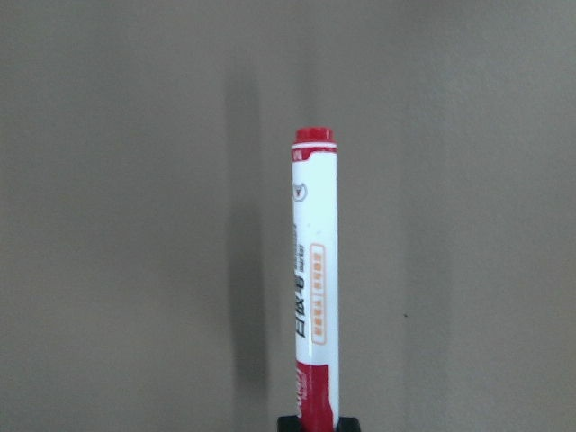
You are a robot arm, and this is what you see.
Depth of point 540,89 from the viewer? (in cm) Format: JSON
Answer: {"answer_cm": 22.1}
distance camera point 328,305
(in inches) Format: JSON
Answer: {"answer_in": 5.2}
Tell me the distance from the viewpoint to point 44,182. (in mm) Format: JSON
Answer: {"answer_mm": 211}
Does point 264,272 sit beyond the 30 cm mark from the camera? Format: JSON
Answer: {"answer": false}
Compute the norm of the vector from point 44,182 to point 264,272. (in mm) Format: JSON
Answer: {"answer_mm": 120}
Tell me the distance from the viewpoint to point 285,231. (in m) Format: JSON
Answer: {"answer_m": 0.217}
